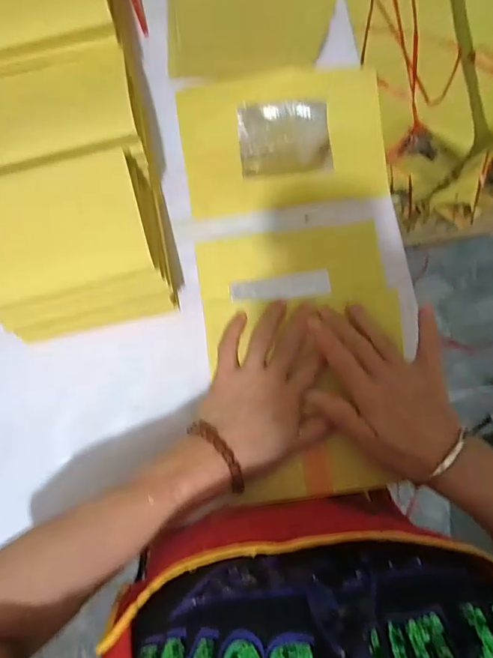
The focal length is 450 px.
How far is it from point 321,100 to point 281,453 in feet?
1.36

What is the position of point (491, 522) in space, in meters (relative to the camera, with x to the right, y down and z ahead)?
(0.172, 0.136, 0.317)

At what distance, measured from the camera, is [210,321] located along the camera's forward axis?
1.272ft

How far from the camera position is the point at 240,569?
226mm

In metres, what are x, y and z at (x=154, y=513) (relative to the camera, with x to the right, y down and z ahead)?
(-0.064, 0.129, 0.315)

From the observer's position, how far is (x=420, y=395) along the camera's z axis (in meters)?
0.34

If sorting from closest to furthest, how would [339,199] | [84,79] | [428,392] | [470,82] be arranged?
[428,392] < [84,79] < [339,199] < [470,82]

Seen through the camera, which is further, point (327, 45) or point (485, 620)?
point (327, 45)

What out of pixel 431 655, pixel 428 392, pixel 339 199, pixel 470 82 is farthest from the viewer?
pixel 470 82

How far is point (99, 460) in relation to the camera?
0.47m

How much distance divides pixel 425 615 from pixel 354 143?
0.47m

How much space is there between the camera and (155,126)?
0.53m

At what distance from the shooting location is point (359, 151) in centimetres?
52.6

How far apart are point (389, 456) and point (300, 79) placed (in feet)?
1.43

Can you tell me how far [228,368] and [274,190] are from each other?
0.821ft

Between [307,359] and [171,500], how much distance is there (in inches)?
5.83

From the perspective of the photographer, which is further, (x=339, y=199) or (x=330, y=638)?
(x=339, y=199)

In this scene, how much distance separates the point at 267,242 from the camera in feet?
1.31

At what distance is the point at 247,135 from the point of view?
52.3 cm

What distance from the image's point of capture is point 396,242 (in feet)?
1.71

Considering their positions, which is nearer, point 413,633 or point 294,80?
point 413,633

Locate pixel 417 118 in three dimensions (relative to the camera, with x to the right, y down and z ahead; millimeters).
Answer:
(324, -399, 855)

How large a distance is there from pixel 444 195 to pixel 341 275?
845 mm
